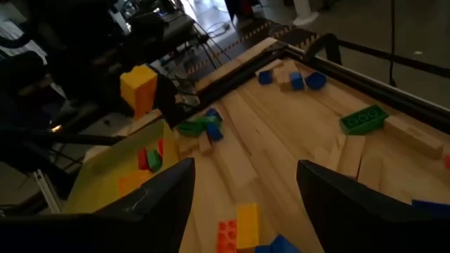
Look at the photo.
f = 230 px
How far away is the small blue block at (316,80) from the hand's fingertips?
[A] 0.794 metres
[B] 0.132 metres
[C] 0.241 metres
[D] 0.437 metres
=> [D] 0.437 metres
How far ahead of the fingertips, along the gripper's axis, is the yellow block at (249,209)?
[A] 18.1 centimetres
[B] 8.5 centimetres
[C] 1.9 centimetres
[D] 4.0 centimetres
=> [A] 18.1 centimetres
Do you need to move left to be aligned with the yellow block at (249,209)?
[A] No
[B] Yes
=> [A] No
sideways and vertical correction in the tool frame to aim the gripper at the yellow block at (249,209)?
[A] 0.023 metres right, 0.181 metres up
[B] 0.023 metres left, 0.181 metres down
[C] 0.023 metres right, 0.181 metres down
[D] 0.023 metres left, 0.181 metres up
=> [C] 0.023 metres right, 0.181 metres down
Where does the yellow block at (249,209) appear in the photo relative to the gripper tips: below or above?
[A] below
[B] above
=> [A] below
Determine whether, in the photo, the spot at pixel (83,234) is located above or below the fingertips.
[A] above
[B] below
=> [B] below
